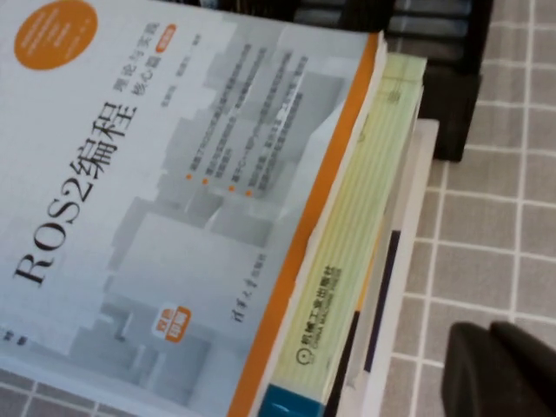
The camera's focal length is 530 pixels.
Input: For this image, determine the depth of the green-spined book at [356, 252]. Measure in meters.
Output: 0.228
Input: Distance of pixel [204, 189] relative to the green-spined book at [356, 252], in meters?
Output: 0.072
Input: How long would a straight line from pixel [430, 205] to pixel [232, 212] be, in meters?
Output: 0.178
